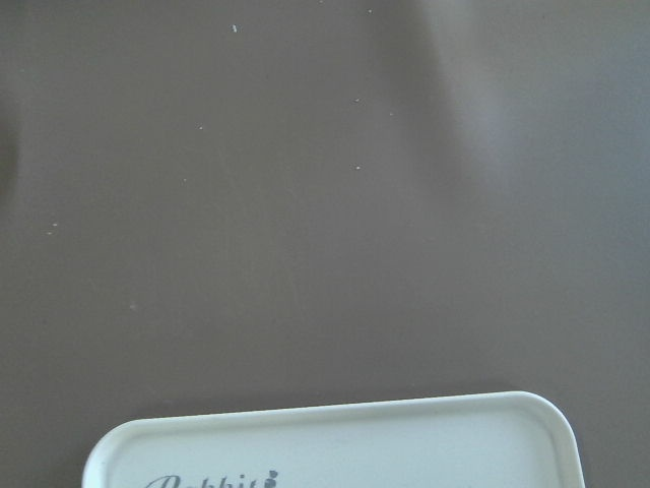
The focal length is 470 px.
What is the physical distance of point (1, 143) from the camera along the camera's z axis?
35.3 cm

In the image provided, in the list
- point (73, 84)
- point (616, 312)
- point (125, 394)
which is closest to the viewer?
point (125, 394)

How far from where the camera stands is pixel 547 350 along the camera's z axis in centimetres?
32.2

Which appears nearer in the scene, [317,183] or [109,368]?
[109,368]

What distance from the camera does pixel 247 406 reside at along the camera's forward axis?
308mm

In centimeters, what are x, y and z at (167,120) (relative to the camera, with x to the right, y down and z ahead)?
(-12.1, -9.7, 36.1)

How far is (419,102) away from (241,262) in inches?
7.35

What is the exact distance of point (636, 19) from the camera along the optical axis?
1.303 ft

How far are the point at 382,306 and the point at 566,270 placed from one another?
0.443 ft

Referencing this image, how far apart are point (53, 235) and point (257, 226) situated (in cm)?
14.4

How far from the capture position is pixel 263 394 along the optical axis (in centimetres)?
30.9

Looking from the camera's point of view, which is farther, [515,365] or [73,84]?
[73,84]

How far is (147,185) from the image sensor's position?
1.137 ft

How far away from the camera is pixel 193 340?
0.318m

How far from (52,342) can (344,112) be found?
0.867ft

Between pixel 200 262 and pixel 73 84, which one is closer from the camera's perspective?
pixel 200 262

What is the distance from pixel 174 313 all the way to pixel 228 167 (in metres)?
0.113

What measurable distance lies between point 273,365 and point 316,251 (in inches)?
3.29

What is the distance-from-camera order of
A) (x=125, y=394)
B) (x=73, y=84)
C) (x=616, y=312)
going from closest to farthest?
(x=125, y=394) → (x=616, y=312) → (x=73, y=84)

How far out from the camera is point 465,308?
1.077 ft

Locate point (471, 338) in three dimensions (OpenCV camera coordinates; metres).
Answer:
(0.100, 0.062, 0.323)

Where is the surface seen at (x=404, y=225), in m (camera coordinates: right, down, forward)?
(0.058, -0.016, 0.343)

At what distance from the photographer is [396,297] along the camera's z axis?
0.329 meters
